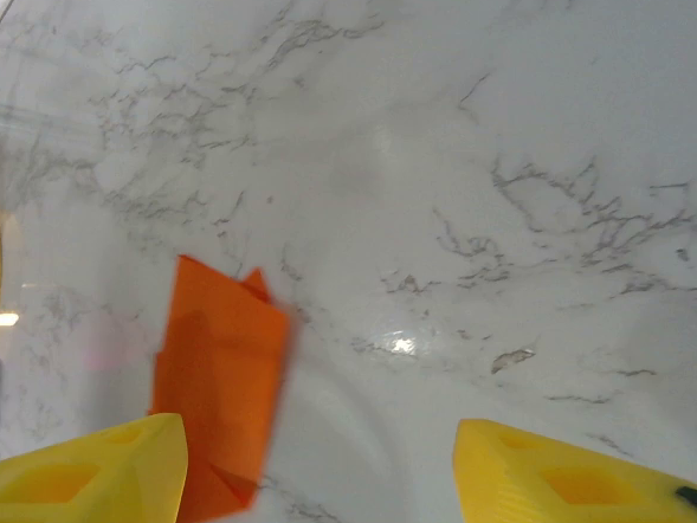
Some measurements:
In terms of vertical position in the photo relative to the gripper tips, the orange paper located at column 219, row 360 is further up.
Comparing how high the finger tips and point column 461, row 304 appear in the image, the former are lower.
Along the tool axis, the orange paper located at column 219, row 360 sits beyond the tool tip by 5.1 inches.
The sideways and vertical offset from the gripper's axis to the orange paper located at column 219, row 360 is 2.1 inches left and 3.1 inches down.
